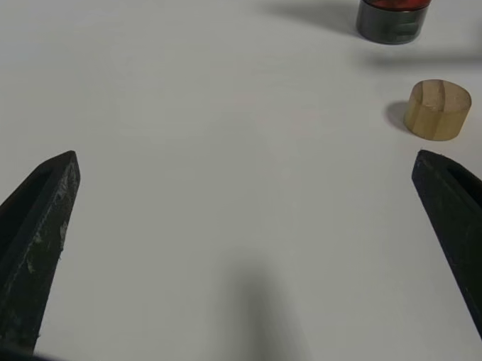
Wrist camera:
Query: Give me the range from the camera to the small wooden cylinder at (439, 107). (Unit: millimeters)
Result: I'd estimate 248 millimeters.
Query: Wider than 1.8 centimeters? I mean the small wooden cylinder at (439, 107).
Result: yes
